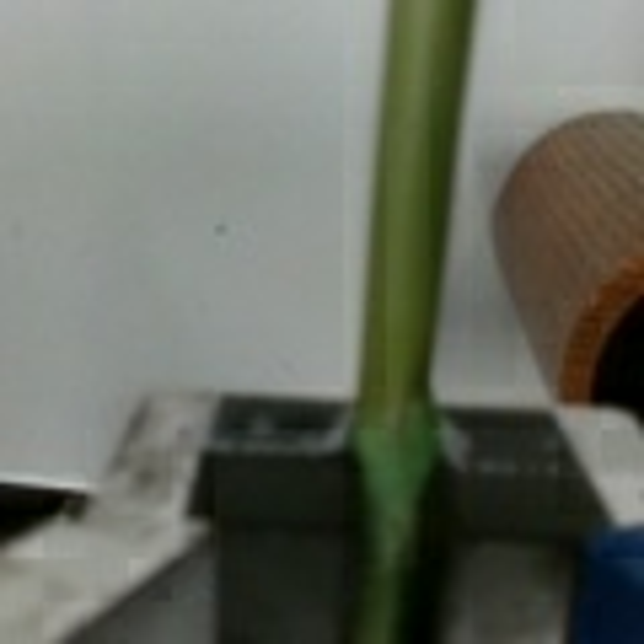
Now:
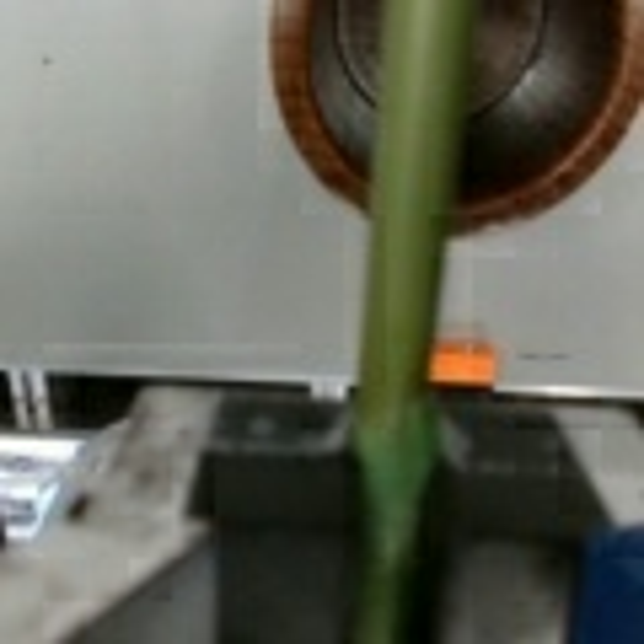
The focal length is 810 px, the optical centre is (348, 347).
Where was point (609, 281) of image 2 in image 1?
out of view
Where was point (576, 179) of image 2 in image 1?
out of view
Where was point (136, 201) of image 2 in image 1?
[284, 359]
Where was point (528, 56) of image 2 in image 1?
out of view
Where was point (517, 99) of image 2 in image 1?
out of view
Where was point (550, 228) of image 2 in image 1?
out of view
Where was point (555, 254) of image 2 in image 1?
out of view
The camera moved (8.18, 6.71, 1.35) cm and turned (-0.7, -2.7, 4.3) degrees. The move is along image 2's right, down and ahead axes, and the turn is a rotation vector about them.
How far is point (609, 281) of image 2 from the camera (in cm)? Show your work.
In image 1: out of view, so can't triangulate
Depth ≈ 36.1 cm
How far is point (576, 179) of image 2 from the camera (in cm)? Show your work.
In image 1: out of view, so can't triangulate
Depth ≈ 19.4 cm
